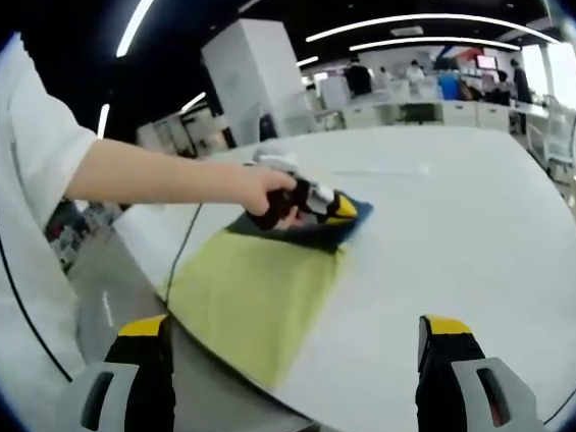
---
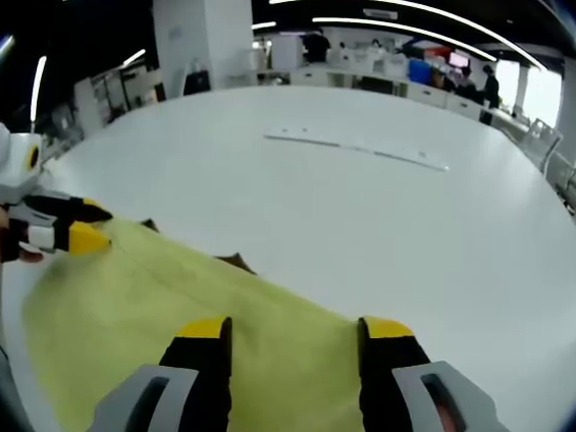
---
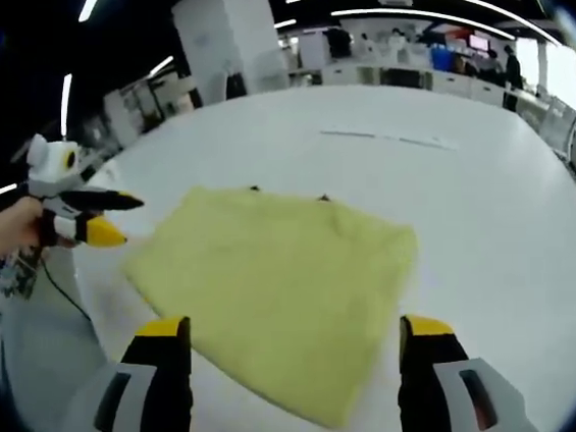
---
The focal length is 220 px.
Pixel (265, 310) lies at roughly 0.18 meters from the camera.
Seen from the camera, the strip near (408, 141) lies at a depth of 0.37 meters.
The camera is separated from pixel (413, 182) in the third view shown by 0.27 meters.
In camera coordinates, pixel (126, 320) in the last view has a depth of 0.21 meters.
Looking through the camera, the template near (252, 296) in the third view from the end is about 0.33 meters away.
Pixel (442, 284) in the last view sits 0.16 meters from the camera.
